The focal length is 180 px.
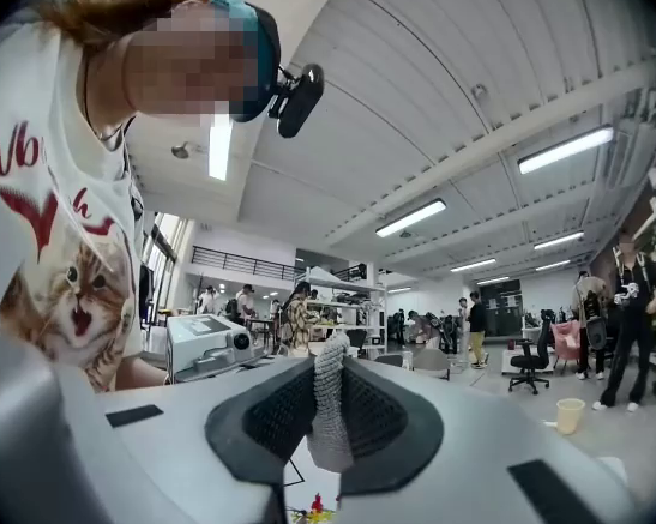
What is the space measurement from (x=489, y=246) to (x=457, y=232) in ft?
4.896

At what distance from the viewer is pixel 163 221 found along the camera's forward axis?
14.962ft

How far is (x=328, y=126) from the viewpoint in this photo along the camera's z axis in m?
1.651

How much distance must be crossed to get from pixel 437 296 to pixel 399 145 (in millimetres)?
4084

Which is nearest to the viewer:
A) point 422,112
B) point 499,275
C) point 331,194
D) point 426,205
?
point 422,112

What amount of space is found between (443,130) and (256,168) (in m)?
2.303

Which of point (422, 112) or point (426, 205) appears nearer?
point (422, 112)

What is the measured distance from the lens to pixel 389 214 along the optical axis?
310.9 centimetres

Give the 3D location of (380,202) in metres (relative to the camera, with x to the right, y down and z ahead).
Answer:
(0.826, -0.949, 2.729)

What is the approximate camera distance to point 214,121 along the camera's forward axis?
118.2cm

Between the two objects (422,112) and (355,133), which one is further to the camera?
(355,133)

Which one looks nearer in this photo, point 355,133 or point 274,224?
point 355,133

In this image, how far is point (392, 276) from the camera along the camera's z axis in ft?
16.402

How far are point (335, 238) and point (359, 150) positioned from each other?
6.816 ft

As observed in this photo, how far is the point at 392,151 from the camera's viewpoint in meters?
1.874

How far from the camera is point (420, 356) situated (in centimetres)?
193.2

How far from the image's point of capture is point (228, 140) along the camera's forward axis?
138.7 cm

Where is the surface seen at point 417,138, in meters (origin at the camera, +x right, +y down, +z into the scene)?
(0.972, -1.359, 1.652)

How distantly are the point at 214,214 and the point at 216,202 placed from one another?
0.340 metres

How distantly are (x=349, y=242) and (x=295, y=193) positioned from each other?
2.009 metres

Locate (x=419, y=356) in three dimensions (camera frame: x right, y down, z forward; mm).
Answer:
(1128, 1168, 1939)

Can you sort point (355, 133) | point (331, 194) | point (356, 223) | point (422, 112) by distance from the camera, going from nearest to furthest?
point (422, 112)
point (355, 133)
point (331, 194)
point (356, 223)

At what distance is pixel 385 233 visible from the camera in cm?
295.5
